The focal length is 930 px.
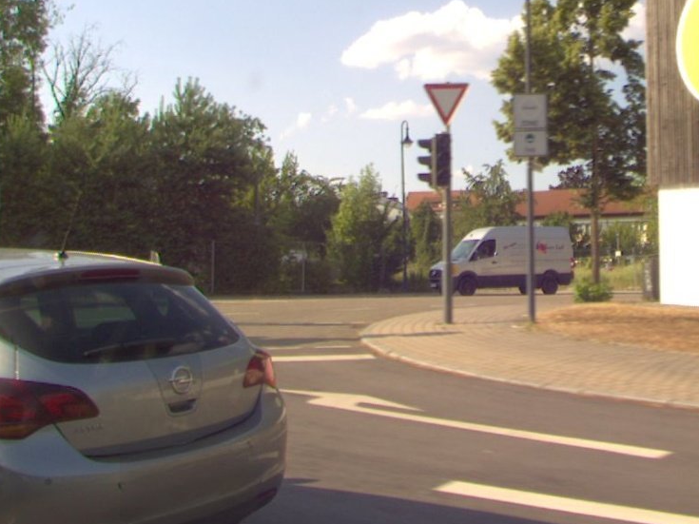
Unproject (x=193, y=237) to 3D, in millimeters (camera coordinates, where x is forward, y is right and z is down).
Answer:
(36110, -5750, -913)

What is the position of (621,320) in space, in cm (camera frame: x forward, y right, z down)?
(1620, 485, 100)

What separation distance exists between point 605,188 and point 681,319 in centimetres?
739

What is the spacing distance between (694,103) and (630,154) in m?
3.84

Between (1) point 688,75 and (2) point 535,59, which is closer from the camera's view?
(1) point 688,75

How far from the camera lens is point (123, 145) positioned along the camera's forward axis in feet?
113

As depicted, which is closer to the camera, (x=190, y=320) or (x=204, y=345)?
(x=204, y=345)

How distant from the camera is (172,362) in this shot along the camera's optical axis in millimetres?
3674

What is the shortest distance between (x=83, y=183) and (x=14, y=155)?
2.39 meters

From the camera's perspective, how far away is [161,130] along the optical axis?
35886 millimetres

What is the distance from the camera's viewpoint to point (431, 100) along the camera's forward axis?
1875cm

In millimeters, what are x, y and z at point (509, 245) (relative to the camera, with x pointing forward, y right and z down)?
(35494, 6222, -594)

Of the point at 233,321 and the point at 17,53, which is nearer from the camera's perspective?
the point at 233,321

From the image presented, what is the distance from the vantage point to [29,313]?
148 inches

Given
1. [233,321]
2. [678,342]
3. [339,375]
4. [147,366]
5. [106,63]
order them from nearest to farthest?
[147,366] < [233,321] < [339,375] < [678,342] < [106,63]

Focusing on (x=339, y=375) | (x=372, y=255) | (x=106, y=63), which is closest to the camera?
(x=339, y=375)

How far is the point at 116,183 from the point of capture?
114ft

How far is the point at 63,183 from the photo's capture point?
114ft

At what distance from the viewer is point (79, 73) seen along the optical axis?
66063mm

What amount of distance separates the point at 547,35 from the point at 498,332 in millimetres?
9781

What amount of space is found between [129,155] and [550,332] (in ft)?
79.8

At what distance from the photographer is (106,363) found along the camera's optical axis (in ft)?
11.6

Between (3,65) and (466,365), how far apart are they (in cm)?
5262
